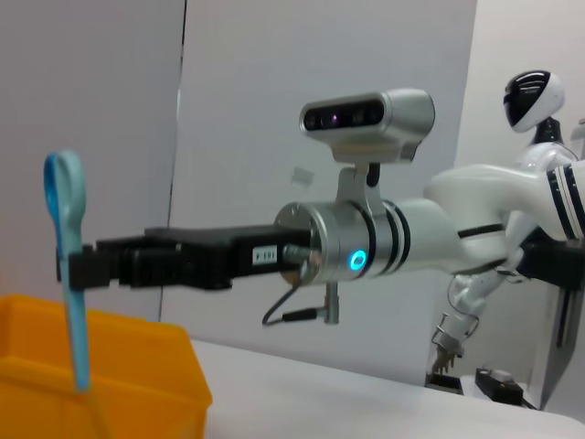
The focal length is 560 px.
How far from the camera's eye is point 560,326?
1.87 meters

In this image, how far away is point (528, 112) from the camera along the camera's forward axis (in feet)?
6.07

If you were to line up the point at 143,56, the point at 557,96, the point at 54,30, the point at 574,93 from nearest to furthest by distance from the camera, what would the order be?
the point at 54,30, the point at 143,56, the point at 557,96, the point at 574,93

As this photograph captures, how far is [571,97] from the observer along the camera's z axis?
7.561 feet

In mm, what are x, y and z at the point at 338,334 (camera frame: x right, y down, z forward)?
(74, 161, 797)

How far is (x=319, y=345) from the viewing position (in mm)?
805

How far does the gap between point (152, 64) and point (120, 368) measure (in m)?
0.42

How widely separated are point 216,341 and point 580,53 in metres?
2.12

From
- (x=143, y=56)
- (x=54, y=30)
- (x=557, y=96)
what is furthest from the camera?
(x=557, y=96)

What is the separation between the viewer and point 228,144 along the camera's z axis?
80.8 cm

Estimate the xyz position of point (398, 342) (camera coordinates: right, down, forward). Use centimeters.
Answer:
(15.6, 16.8, 77.7)

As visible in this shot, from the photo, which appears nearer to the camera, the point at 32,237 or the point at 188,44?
the point at 32,237

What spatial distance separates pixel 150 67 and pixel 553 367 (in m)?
1.72

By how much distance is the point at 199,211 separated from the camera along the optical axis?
83.0cm

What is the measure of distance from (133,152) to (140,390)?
34.8 cm

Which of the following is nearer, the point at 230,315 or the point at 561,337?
the point at 230,315

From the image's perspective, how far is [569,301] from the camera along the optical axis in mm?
1837

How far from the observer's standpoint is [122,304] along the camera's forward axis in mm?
780

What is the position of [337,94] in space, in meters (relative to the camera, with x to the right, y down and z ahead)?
(0.070, -0.175, 0.766)

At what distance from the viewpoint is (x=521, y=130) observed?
6.170ft

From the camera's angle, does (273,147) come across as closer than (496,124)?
Yes

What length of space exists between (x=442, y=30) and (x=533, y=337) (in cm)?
203.8

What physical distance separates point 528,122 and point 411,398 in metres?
1.43
